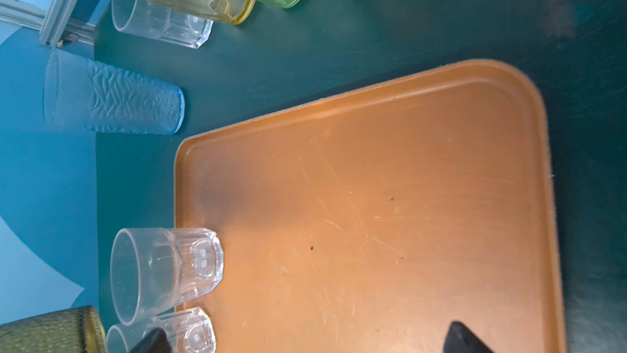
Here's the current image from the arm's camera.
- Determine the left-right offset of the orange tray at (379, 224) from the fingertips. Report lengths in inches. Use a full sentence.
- The left-right offset of the orange tray at (379, 224) with respect to the end effector is 2.3 inches to the right.
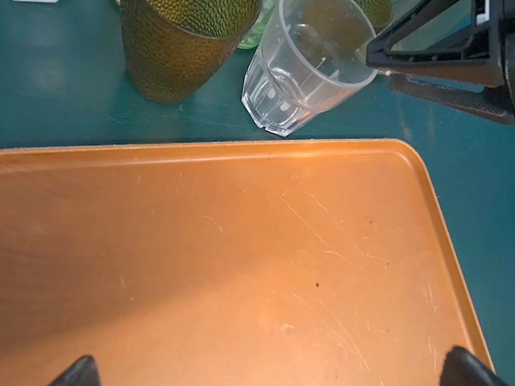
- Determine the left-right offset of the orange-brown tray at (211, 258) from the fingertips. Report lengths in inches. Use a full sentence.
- The left-right offset of the orange-brown tray at (211, 258) with respect to the end effector is 1.5 inches to the left.
